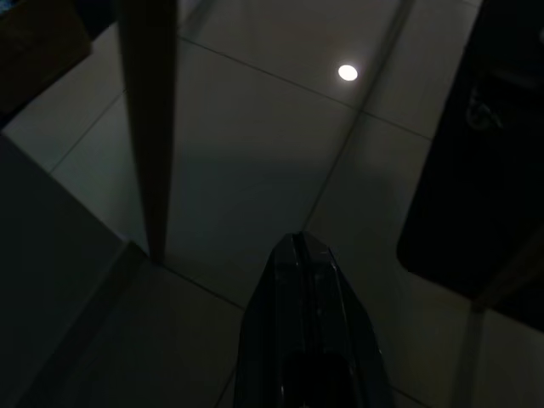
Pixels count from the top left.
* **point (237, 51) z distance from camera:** 37.0 inches
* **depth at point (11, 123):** 33.6 inches
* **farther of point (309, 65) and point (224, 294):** Point (309, 65)
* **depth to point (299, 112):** 35.1 inches
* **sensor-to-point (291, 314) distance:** 2.9 inches
